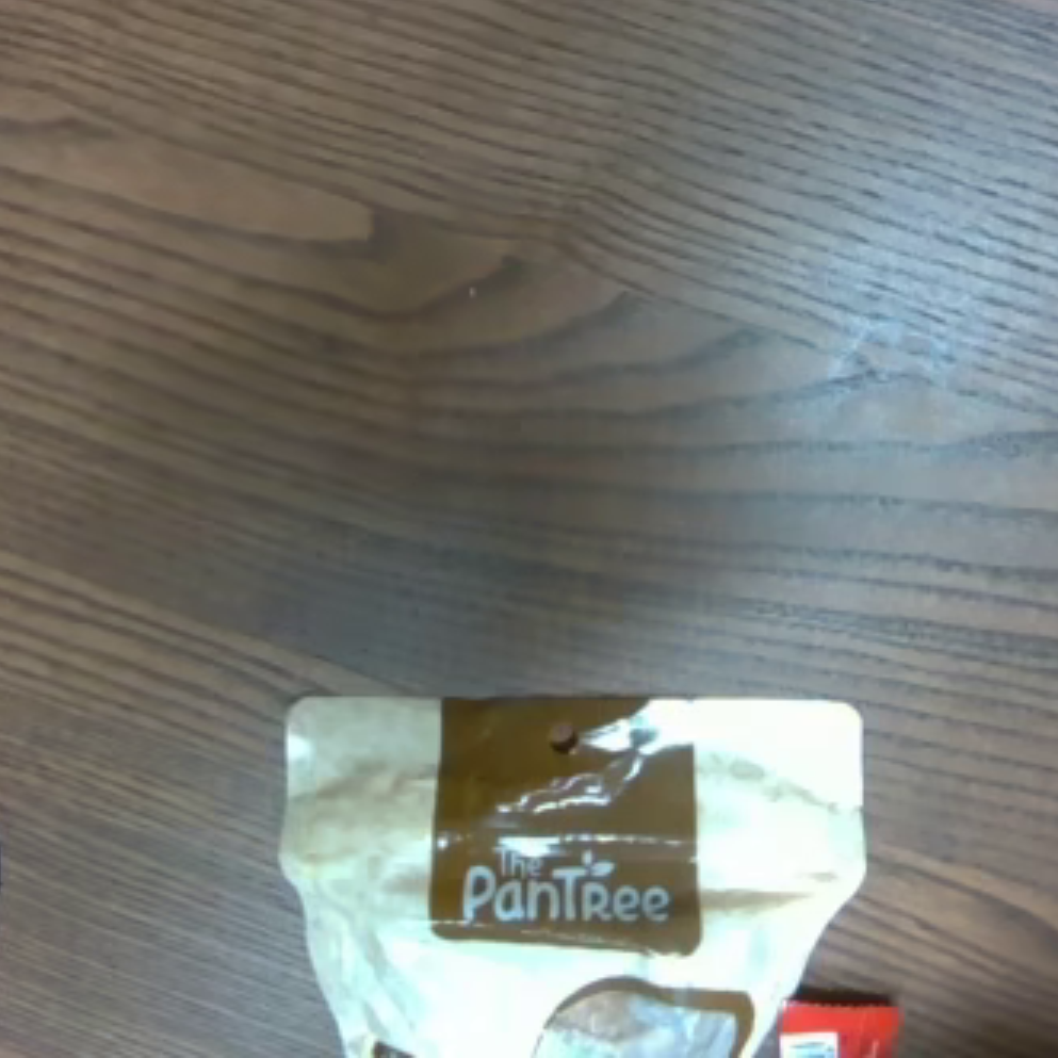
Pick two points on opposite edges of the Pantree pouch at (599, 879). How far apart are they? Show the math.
Physical size ≈ 15.9 cm
Opposite edges: (292, 879), (861, 879)
Apparent size = 861 - 292 = 569 px
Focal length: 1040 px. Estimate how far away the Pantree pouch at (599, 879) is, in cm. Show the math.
Distance = focal length * physical size / apparent size = 1040 * 15.9 / 569 = 29.1 cm
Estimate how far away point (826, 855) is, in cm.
27.2
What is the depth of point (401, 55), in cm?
26.0
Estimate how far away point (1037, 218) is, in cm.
25.2
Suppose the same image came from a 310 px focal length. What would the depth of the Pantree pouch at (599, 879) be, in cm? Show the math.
Distance = focal length * physical size / apparent size = 310 * 15.9 / 569 = 8.7 cm
